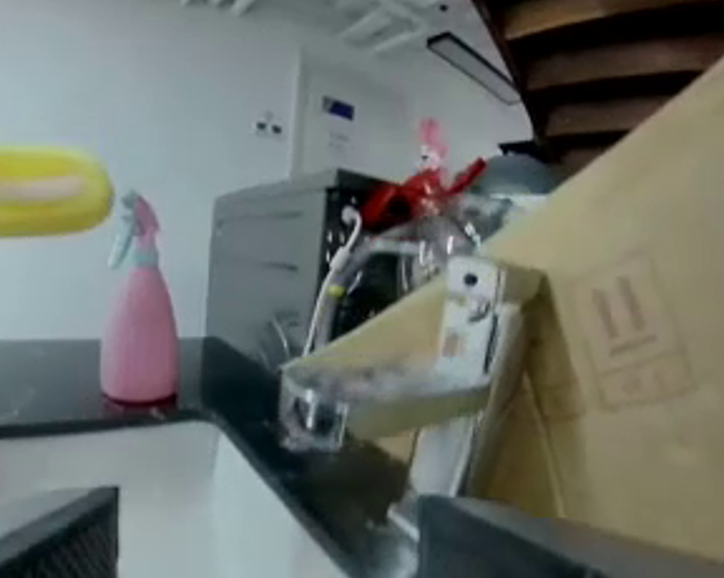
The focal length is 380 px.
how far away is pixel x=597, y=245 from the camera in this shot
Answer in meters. About 0.18m from the camera.
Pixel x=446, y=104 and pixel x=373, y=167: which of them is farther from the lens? Pixel x=446, y=104 is farther.
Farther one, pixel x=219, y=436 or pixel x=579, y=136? It's pixel x=579, y=136.
